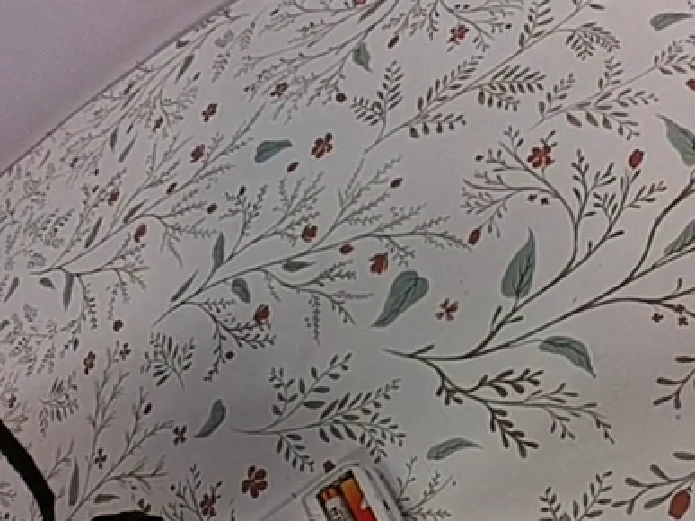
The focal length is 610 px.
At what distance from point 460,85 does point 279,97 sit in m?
0.15

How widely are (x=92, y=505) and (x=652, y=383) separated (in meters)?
0.35

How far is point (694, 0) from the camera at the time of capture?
0.27m

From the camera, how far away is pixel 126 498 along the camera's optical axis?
1.149 ft

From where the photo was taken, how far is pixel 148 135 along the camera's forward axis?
0.52 meters

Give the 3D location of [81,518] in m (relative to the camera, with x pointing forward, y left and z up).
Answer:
(0.368, 0.185, -0.172)

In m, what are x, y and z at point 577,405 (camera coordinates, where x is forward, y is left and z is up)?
(0.227, -0.091, -0.057)

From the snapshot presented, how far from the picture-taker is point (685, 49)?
10.26 inches

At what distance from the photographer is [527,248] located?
0.880ft

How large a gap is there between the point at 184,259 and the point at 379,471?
214 millimetres

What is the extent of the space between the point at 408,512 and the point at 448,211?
14.6cm

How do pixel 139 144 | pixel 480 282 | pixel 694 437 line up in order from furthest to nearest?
pixel 139 144 > pixel 480 282 > pixel 694 437

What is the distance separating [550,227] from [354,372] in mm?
115

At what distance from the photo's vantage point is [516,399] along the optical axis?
24.2 centimetres

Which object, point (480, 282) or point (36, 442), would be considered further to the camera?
point (36, 442)

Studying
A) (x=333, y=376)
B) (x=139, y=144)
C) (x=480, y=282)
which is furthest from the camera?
(x=139, y=144)

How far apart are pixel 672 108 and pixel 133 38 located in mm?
545

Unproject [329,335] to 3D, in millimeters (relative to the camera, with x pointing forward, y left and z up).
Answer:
(311, 9, -38)

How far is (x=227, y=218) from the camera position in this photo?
0.40m

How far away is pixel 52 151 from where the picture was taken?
2.113ft

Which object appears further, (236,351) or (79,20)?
(79,20)

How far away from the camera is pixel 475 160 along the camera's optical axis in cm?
30.5

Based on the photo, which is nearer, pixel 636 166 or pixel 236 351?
pixel 636 166
